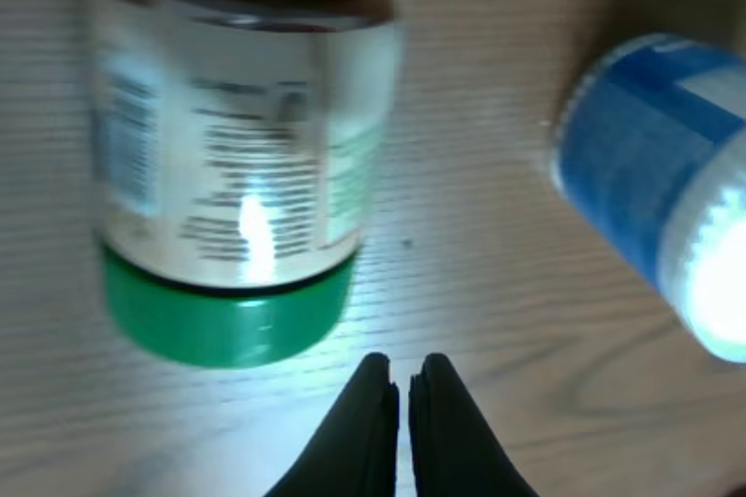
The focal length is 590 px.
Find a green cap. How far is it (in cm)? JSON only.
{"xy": [206, 329], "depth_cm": 13.1}
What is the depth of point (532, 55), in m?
0.197
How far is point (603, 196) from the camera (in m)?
0.188
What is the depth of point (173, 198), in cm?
11.5
